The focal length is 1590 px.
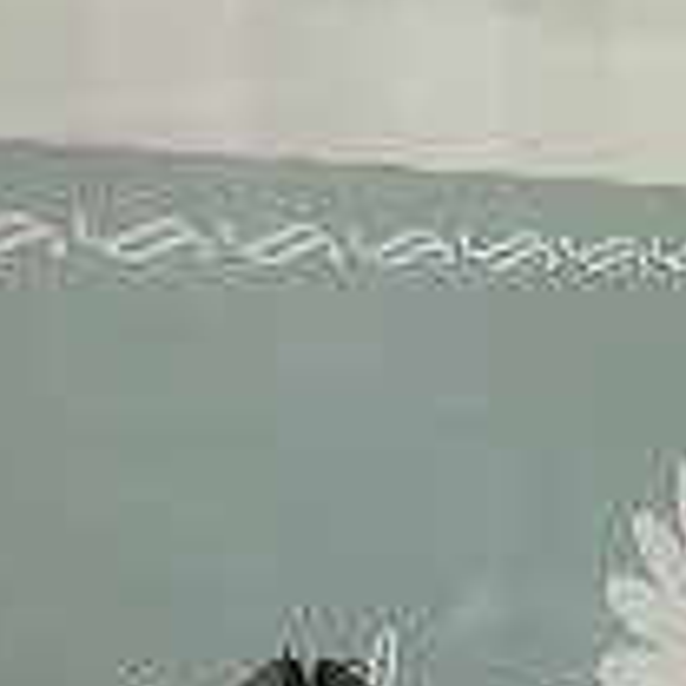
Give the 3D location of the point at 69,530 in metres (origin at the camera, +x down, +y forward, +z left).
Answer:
(0.037, 0.312, 0.054)

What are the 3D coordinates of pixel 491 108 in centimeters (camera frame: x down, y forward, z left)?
(-5.7, 39.2, -3.6)

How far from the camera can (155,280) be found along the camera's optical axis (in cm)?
32.8

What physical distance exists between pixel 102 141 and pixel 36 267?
0.099 feet

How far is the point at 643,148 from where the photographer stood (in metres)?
0.43

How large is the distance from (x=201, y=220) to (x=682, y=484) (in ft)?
0.54

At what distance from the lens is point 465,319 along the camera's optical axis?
1.253ft

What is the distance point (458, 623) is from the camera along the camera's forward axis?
0.37 meters

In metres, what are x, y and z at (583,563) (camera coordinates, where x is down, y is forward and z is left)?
(0.056, 0.402, -0.061)

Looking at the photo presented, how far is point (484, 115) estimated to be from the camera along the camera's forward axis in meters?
0.39

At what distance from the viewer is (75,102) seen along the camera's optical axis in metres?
0.32

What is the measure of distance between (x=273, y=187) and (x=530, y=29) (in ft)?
0.30

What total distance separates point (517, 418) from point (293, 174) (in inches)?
3.38

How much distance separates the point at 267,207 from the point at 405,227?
0.130 ft

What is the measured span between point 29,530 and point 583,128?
0.609 feet

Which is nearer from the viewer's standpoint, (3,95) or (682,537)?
(3,95)

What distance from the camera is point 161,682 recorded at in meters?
0.32

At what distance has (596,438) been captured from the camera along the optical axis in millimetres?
408

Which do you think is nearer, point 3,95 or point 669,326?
point 3,95

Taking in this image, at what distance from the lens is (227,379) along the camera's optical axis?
0.34 meters
